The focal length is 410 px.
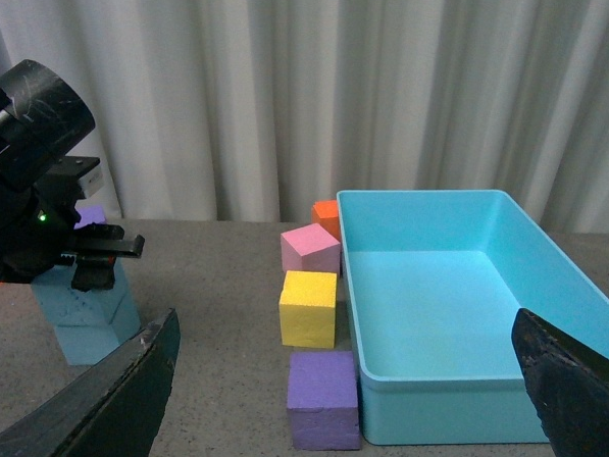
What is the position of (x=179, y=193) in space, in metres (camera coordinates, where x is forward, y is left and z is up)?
(0.690, 0.213, 0.060)

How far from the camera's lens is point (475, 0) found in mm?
580

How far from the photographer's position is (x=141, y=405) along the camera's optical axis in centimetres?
8.0

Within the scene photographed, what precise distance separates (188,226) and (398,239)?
13.91 inches

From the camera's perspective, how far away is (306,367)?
36.0 cm

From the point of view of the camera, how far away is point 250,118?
62.9 centimetres

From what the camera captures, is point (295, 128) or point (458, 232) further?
point (295, 128)

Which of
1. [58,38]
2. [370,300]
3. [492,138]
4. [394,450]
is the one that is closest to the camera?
[394,450]

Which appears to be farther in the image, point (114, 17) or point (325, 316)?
point (114, 17)

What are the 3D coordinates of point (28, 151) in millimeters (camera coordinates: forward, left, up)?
(256, 176, 49)

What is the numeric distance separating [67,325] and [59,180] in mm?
164

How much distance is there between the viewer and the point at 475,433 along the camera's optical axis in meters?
0.345

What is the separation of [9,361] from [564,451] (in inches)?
21.02

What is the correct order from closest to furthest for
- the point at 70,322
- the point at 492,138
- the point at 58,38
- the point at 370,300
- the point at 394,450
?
the point at 394,450, the point at 70,322, the point at 370,300, the point at 58,38, the point at 492,138

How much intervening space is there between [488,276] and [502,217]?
0.283 feet

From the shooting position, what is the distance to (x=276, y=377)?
1.390ft

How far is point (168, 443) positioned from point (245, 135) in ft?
1.458

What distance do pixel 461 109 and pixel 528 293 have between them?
321mm

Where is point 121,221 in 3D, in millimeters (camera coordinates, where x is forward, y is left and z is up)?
(715, 322, 12)

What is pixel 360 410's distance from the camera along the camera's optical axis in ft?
1.166

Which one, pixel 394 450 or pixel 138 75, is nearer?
pixel 394 450

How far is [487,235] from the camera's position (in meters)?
0.608

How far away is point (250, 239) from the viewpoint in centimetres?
66.4
